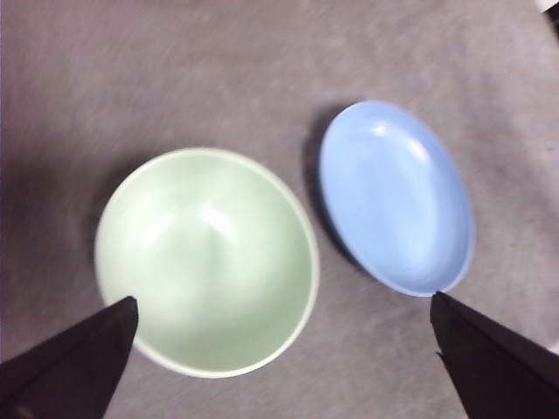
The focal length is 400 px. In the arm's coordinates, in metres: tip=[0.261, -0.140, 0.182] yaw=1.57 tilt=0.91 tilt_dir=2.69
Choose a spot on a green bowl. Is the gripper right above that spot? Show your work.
Green bowl: at (204, 237)
Spot straight below the gripper: (161, 352)
Gap right in the image ≈ 0.019 m
Gap up in the image ≈ 0.079 m
Image right, in the arm's axes = (cos(yaw), sin(yaw)) = (cos(1.57), sin(1.57)) = (0.001, 1.000)
Image up, in the arm's axes = (-sin(yaw), cos(yaw)) = (-1.000, 0.001)
Move = gap right · image right + gap up · image up = 0.019 · (0.001, 1.000) + 0.079 · (-1.000, 0.001) = (-0.079, 0.019) m
New position = tip + move = (0.261, -0.140) + (-0.079, 0.019) = (0.182, -0.121) m
Length of the move = √((-0.079)² + 0.019²) = 0.081 m
Lined up (within 0.02 m)? 0.081 ≥ 0.02, so no
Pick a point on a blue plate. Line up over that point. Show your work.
Blue plate: at (395, 194)
Spot straight below the gripper: (161, 352)
Gap right in the image ≈ 0.216 m
Gap up in the image ≈ 0.163 m
Image right, in the arm's axes = (cos(yaw), sin(yaw)) = (cos(1.57), sin(1.57)) = (0.001, 1.000)
Image up, in the arm's axes = (-sin(yaw), cos(yaw)) = (-1.000, 0.001)
Move = gap right · image right + gap up · image up = 0.216 · (0.001, 1.000) + 0.163 · (-1.000, 0.001) = (-0.163, 0.216) m
New position = tip + move = (0.261, -0.140) + (-0.163, 0.216) = (0.098, 0.076) m
Length of the move = √((-0.163)² + 0.216²) = 0.271 m
Lined up already (within 0.02 m)? 0.271 ≥ 0.02, so no
